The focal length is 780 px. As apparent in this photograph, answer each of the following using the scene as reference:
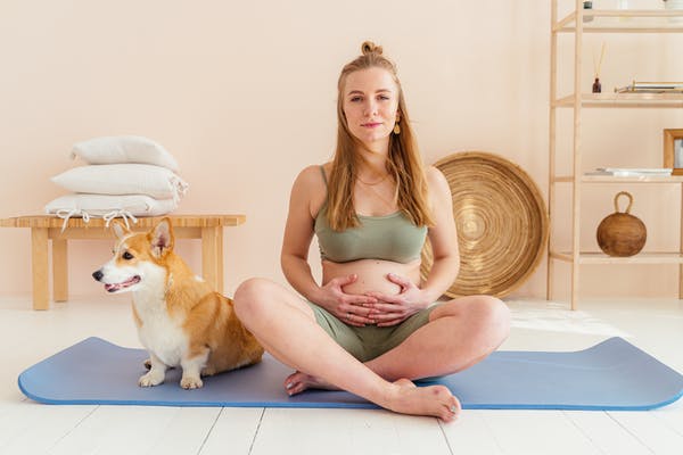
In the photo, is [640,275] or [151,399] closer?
[151,399]

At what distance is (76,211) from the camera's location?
3.01 m

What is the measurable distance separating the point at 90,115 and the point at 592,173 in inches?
83.9

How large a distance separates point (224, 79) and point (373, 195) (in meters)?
1.67

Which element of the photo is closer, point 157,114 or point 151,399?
point 151,399

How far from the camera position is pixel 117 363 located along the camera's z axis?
6.59 ft

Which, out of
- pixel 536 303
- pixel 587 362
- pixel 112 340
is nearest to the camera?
pixel 587 362

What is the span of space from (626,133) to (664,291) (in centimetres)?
72

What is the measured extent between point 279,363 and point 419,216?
0.53 m

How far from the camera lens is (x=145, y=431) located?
1.48 metres

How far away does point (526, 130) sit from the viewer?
134 inches

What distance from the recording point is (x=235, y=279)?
343 cm

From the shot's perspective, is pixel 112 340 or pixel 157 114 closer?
pixel 112 340

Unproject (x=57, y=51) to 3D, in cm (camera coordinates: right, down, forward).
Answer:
(-123, -76, 340)

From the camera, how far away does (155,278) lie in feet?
5.86

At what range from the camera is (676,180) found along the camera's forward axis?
3053mm

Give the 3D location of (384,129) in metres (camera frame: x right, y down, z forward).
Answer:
(0.10, -0.23, 1.86)

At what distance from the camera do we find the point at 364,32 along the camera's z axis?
3.37m

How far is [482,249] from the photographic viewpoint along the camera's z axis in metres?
3.33

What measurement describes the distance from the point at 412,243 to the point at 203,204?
1.75 m

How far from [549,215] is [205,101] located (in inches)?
61.3

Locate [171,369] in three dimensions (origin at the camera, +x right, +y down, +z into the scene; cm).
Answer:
(-43, 36, 200)

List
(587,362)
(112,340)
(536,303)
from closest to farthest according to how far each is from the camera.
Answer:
(587,362) → (112,340) → (536,303)
